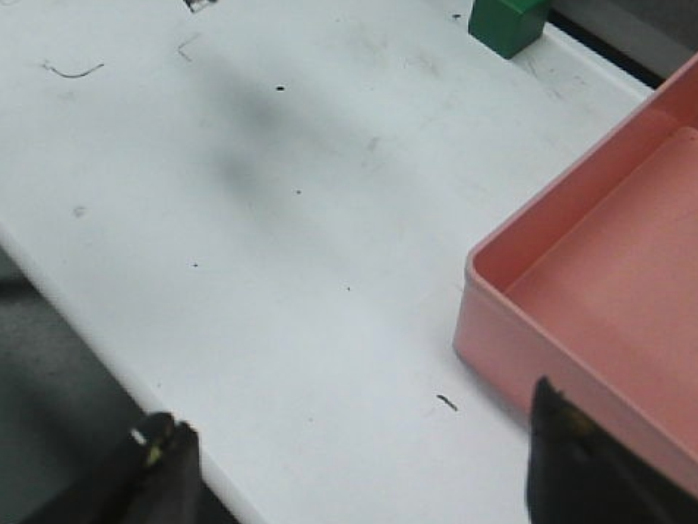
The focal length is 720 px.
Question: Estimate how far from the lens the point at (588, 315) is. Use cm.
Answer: Around 48.8 centimeters

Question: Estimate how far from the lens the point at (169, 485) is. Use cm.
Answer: Around 10.0 centimeters

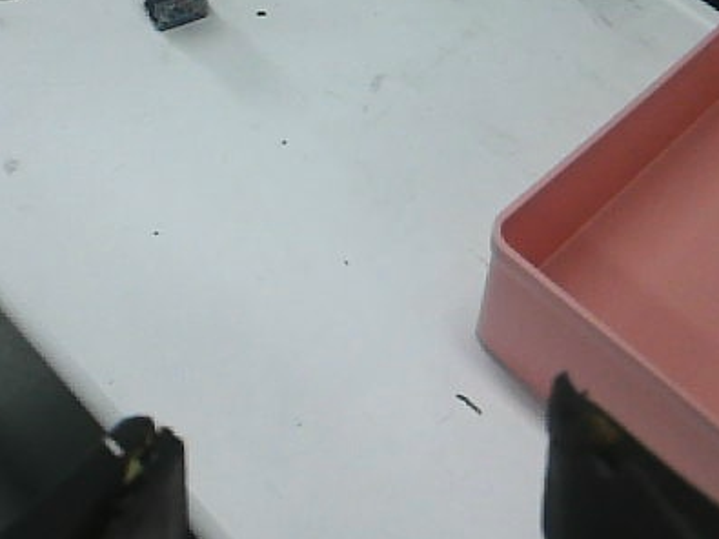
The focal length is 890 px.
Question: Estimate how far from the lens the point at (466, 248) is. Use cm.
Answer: Around 50.3 centimeters

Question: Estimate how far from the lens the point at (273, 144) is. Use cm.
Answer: Around 52.9 centimeters

